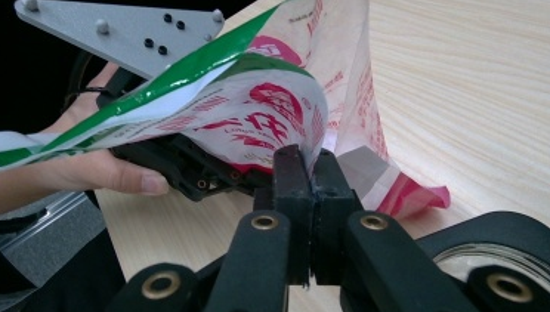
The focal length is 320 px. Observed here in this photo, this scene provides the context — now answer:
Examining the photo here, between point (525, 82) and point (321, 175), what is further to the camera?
point (525, 82)

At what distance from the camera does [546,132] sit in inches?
9.37

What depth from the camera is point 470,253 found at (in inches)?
5.16

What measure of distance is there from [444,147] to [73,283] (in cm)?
37.3

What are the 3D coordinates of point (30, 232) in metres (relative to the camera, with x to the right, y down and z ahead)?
(-0.951, 0.299, 1.239)

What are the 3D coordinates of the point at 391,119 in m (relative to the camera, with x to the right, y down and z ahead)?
(0.103, -0.033, 0.285)

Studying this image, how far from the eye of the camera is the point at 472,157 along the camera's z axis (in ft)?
0.791

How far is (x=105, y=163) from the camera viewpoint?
0.202 m

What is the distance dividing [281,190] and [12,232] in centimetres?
155.6

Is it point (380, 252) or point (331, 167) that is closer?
point (380, 252)

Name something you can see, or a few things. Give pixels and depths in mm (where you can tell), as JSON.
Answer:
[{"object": "bag", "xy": [271, 113]}, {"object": "table", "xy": [476, 85], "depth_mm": 282}]

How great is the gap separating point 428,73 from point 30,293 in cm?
46.4

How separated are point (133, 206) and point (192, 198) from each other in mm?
126

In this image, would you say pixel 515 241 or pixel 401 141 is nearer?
pixel 515 241

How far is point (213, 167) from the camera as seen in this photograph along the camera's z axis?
7.72 inches

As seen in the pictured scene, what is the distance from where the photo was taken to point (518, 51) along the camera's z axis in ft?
0.963

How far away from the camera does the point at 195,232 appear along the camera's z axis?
26.7cm

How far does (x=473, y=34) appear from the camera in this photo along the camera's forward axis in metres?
0.322
